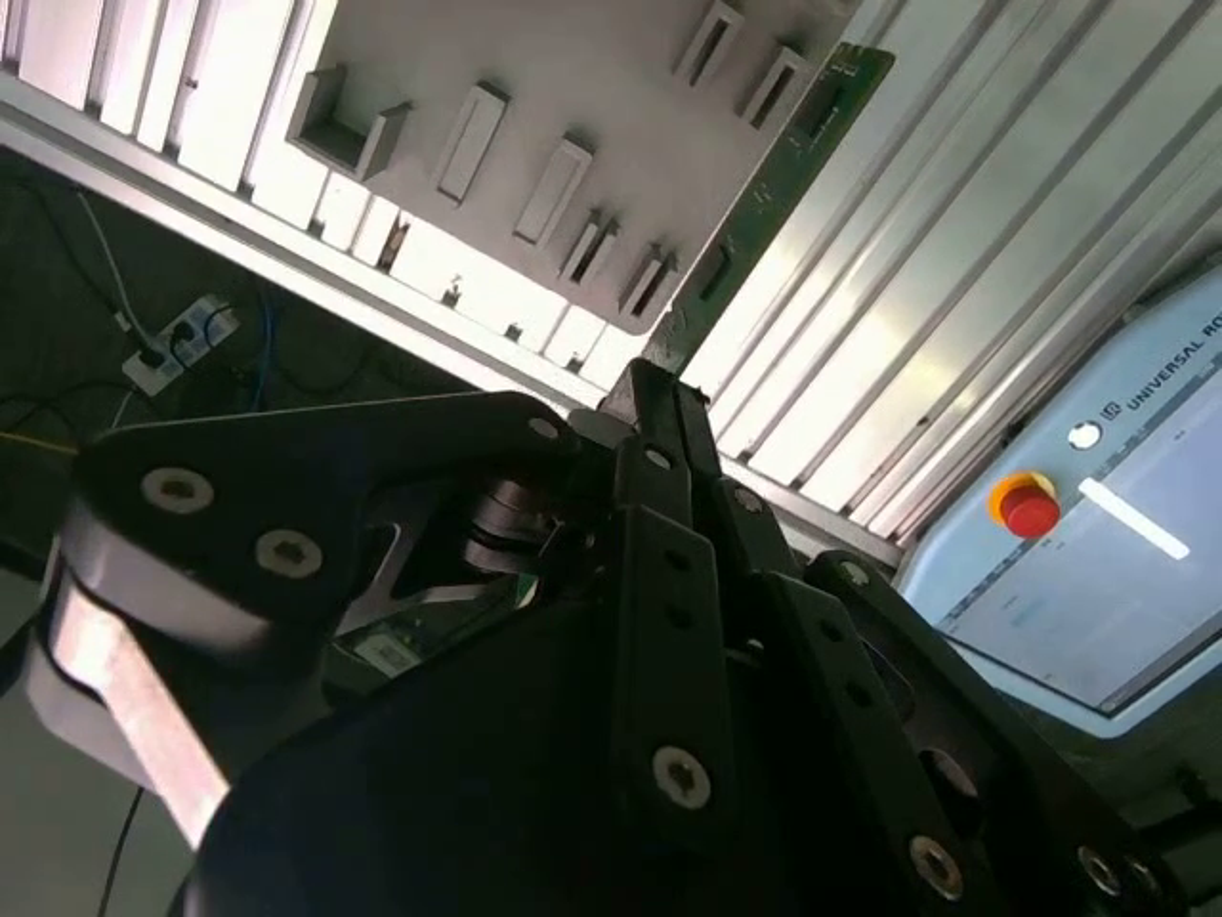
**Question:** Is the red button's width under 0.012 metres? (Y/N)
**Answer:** N

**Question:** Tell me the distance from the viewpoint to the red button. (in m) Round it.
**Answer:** 0.42 metres

